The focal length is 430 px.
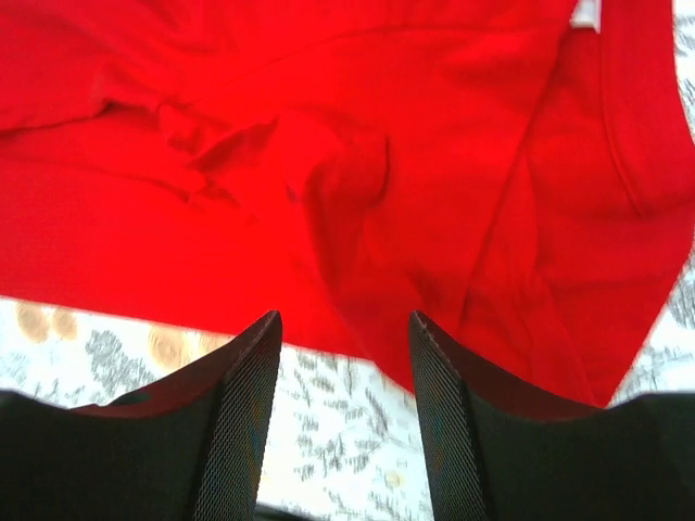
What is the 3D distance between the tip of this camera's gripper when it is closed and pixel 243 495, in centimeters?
6.7

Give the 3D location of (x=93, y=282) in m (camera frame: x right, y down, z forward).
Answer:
(-0.184, 0.013, 0.307)

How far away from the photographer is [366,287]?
22.4 centimetres

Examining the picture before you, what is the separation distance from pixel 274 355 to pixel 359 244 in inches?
4.02

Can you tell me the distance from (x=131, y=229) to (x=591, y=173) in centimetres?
26.7

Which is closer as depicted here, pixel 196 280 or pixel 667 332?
pixel 667 332

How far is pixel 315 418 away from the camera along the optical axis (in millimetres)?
267

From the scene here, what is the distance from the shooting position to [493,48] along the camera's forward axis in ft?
0.59

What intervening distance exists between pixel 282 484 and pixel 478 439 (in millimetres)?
261

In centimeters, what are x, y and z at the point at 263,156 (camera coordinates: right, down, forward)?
(-4.6, -5.9, 23.0)

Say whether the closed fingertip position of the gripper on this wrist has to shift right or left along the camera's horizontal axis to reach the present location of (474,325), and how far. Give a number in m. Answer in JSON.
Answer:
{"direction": "right", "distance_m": 0.061}

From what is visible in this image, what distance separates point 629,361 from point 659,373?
1.7cm

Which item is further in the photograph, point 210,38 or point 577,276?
point 210,38

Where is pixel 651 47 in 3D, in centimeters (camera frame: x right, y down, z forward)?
(11.8, -8.5, 16.4)

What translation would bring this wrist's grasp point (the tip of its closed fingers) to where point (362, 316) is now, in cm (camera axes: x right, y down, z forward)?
(0.9, 0.8, 8.0)

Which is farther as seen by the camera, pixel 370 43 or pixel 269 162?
pixel 269 162

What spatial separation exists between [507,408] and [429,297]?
0.469 ft

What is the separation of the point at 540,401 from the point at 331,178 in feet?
0.54

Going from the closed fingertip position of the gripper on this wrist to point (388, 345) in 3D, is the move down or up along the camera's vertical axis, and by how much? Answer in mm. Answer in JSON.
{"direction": "down", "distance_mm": 23}

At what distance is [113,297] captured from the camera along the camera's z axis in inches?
12.00

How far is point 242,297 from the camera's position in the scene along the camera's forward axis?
26.0cm

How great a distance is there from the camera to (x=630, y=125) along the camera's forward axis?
0.561ft

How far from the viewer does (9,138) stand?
0.30 meters

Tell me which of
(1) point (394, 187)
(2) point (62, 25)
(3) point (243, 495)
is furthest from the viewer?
(2) point (62, 25)

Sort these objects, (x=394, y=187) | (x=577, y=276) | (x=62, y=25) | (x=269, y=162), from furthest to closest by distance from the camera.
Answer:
(x=62, y=25), (x=269, y=162), (x=394, y=187), (x=577, y=276)

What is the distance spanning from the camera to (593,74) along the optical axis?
17.1 cm

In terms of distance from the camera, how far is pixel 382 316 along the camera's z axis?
0.734ft
